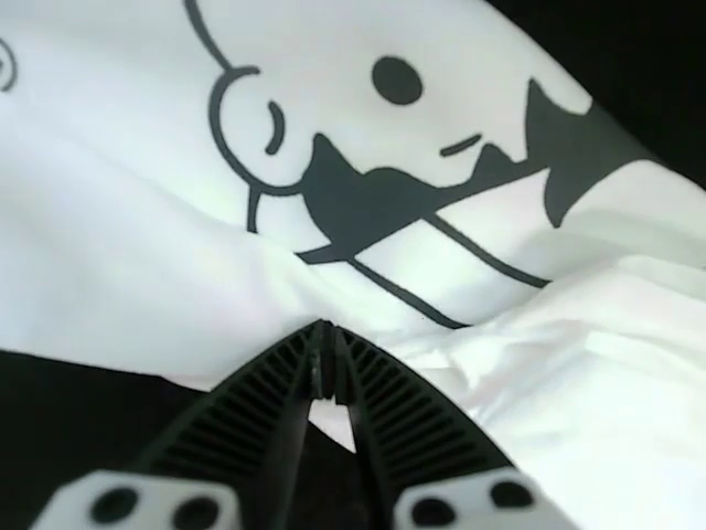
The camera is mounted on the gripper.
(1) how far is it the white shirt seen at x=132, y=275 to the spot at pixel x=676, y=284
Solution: 126 mm
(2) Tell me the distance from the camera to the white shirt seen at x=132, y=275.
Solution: 116 mm
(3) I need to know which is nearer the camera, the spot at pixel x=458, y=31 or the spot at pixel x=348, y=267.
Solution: the spot at pixel x=458, y=31
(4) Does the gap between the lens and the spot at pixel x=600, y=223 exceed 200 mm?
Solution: no
